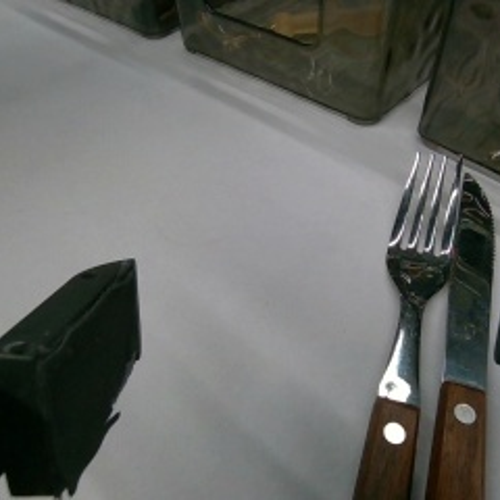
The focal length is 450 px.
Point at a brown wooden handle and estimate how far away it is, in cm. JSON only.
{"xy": [384, 476], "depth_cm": 11.9}
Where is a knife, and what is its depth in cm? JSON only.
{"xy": [453, 451], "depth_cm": 12.2}
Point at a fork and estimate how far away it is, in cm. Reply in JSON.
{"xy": [417, 248], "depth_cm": 17.6}
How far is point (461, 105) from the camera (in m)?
0.195
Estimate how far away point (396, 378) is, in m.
0.141
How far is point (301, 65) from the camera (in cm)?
23.6
